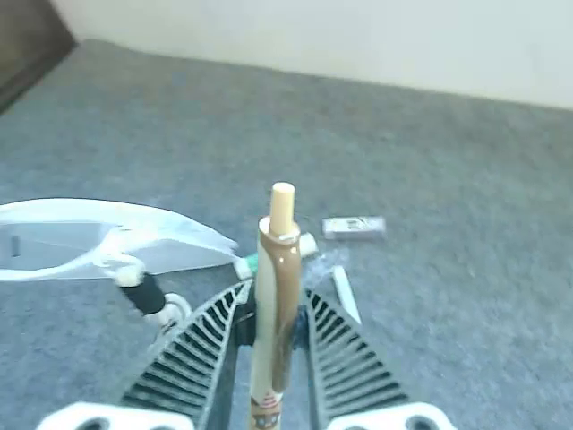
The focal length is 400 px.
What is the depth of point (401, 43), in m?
0.463
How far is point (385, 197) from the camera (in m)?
0.419
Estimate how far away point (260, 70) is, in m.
0.570
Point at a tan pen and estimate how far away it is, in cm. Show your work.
Location: (278, 270)
Endpoints: (256, 305), (298, 307)
Apparent size = sqrt((298 - 256)^2 + (307 - 305)^2) = 42 px
Real size: about 1.2 cm
Distance = focal length * real size / apparent size = 400 * 1.2 / 42 = 11.4 cm
